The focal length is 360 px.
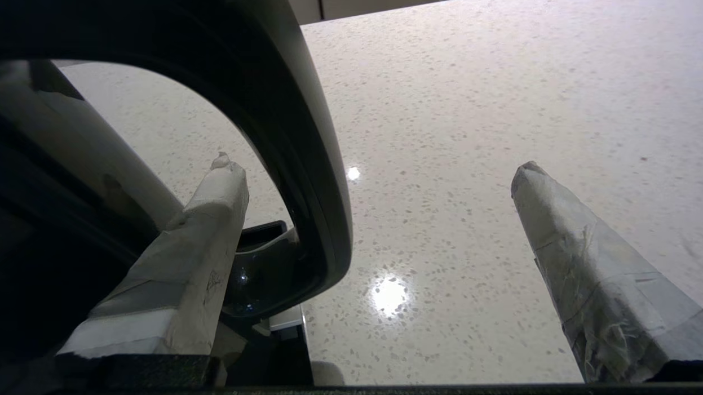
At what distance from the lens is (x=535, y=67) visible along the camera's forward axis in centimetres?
36.2

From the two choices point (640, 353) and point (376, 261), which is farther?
point (376, 261)

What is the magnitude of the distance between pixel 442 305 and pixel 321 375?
9.0cm

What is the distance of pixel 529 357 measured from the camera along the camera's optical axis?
22.1 cm

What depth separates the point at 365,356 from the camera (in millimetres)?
226

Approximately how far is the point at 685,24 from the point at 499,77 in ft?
0.728

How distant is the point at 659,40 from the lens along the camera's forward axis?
37.4 centimetres

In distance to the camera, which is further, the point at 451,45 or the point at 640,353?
the point at 451,45

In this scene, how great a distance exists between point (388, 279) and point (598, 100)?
26.4 centimetres

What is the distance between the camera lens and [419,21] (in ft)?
1.400

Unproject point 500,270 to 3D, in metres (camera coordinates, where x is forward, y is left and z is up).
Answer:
(0.253, -0.104, -0.051)

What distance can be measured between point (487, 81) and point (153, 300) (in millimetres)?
361

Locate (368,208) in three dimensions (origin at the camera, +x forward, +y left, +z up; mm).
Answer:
(285, -14, -8)

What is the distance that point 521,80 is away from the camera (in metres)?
0.354

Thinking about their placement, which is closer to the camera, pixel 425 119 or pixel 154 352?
pixel 154 352

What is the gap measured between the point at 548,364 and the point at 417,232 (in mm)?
116

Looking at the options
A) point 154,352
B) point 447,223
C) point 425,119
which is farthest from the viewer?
point 425,119

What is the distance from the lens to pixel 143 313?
0.066 meters

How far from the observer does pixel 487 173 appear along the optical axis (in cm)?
29.7

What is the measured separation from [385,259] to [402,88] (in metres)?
0.187

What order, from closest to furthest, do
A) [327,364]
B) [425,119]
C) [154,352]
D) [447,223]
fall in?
[154,352], [327,364], [447,223], [425,119]

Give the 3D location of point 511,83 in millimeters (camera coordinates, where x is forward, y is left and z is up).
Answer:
(352, -155, 110)

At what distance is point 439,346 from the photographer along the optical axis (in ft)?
0.746
